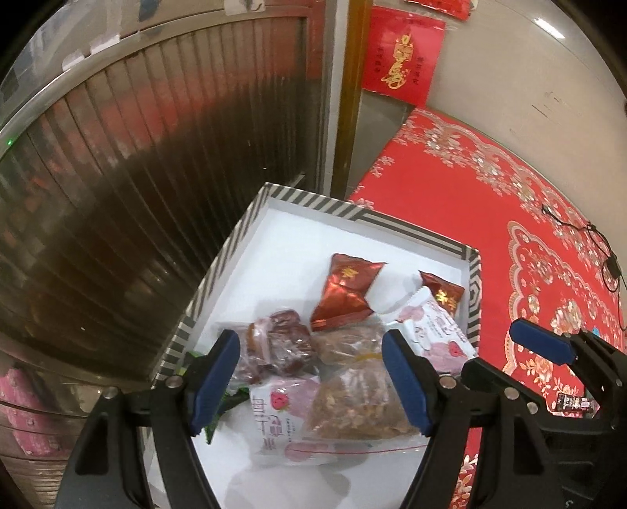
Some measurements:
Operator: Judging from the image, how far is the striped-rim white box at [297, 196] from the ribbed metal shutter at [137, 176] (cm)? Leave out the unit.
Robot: 18.0
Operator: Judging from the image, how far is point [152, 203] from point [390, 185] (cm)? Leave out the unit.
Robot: 29.3
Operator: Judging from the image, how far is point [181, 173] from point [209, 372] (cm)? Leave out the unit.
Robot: 26.7
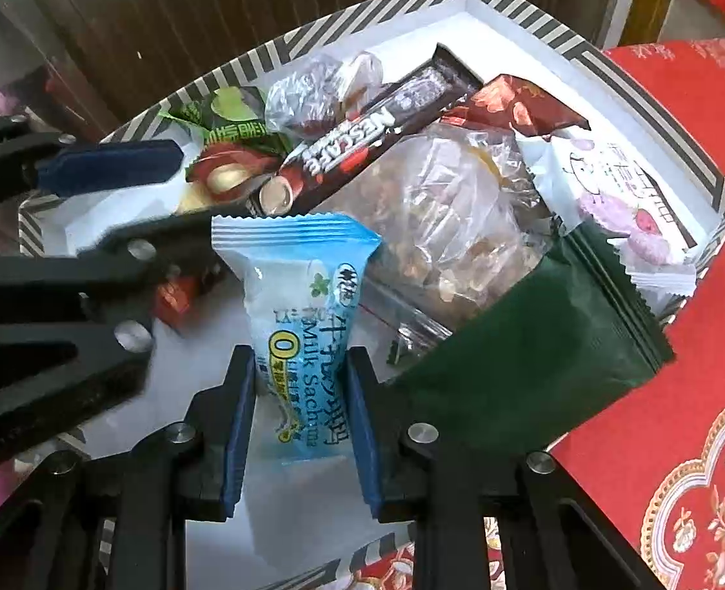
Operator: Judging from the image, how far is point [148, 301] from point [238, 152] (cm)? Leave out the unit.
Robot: 9.8
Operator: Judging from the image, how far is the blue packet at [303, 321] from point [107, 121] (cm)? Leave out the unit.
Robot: 34.3
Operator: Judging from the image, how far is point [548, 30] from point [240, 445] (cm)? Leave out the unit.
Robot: 25.5
